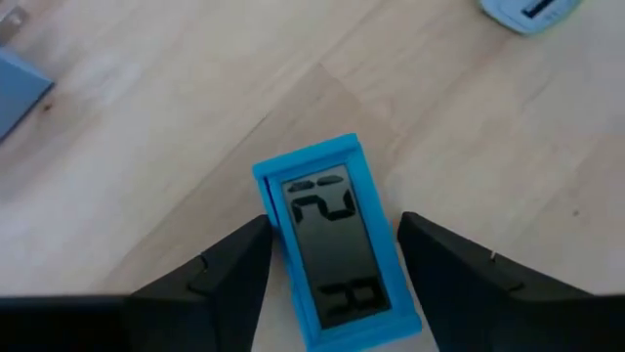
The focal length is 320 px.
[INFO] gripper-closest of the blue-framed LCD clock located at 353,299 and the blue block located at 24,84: The blue-framed LCD clock
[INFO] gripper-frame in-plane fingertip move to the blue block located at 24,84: Left 11.1 cm; up 4.6 cm
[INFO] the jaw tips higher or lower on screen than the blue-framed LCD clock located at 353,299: Higher
